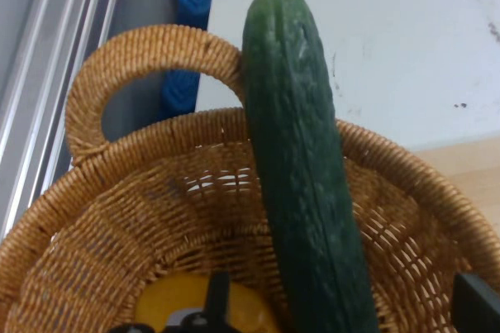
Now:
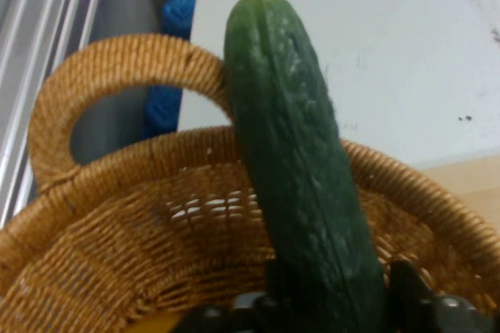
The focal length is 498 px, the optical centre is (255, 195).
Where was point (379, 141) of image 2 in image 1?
[380, 126]
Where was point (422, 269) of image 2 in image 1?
[410, 238]
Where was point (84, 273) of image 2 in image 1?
[109, 240]
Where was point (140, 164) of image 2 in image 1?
[161, 140]
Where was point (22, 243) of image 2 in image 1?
[58, 209]
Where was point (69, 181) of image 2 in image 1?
[99, 155]
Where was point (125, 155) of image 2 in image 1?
[148, 133]
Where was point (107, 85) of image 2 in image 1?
[136, 69]
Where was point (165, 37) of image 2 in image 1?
[187, 28]
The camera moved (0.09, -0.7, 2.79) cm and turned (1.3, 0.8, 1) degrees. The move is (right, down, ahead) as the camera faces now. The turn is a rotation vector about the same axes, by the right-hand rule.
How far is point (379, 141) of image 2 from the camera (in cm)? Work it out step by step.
Same point in image 1: (380, 126)
Lens distortion: small
Without the rotation = (380, 126) rotated by (-1.3, -0.8, -1) degrees = (371, 136)
Parallax in x = 371 − 379 = -8 px, too small to triangulate
Depth by eye ≈ 32.1 cm
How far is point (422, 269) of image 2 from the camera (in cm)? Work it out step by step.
Same point in image 1: (410, 238)
Lens distortion: small
Without the rotation = (410, 238) rotated by (-1.3, -0.8, -1) degrees = (404, 247)
Parallax in y = 247 − 269 = -22 px
Pixels from centre = 247 − 195 = 52 px
Depth = (focal length × move down − pixels from centre × move ahead) ÷ parallax = (498 × (-0.7) − 52 × 2.79) ÷ (-22) = (-348.6 − 145.08) ÷ (-22) = -493.68 ÷ (-22) = 22.4 cm
